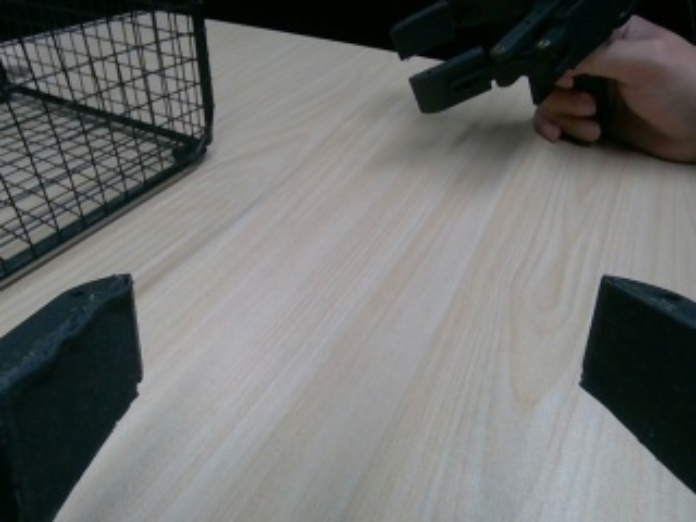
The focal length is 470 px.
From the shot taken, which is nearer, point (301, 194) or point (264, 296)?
point (264, 296)

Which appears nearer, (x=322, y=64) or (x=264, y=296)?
(x=264, y=296)

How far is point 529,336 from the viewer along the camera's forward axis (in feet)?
0.609

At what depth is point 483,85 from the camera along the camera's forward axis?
0.260 metres

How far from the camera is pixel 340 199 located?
256 millimetres

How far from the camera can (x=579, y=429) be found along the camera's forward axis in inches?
6.11

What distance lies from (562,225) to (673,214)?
0.215ft

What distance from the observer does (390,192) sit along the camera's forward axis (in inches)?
10.40

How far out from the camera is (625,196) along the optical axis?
0.897 feet

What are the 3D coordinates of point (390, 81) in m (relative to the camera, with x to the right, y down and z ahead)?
(0.035, -0.152, 0.403)

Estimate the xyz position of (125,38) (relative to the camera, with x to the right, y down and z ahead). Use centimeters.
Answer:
(-23.3, -23.3, 47.7)

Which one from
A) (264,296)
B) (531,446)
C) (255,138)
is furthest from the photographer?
(255,138)

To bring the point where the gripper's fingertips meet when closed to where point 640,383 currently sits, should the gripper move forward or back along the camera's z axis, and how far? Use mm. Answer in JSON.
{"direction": "back", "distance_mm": 30}

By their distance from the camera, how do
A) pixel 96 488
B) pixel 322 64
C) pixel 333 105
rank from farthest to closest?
1. pixel 322 64
2. pixel 333 105
3. pixel 96 488

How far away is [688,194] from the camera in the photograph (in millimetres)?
279

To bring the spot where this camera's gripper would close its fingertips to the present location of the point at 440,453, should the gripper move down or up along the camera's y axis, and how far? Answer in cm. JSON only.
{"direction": "down", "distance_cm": 5.1}

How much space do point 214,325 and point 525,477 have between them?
11.8 centimetres

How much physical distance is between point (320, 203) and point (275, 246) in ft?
0.143

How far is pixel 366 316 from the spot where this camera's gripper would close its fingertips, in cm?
7.6

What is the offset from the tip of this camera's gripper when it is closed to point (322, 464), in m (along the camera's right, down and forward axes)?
(-0.010, 0.053, 0.026)

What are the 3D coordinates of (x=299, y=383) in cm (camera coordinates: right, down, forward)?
(-1.7, 4.2, 16.2)

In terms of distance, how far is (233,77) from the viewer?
399 millimetres

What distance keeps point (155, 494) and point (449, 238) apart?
0.544ft

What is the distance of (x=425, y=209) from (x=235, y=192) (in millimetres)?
103

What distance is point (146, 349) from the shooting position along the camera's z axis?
16.9 cm

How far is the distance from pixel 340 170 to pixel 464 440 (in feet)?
0.576

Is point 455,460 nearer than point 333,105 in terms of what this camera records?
Yes
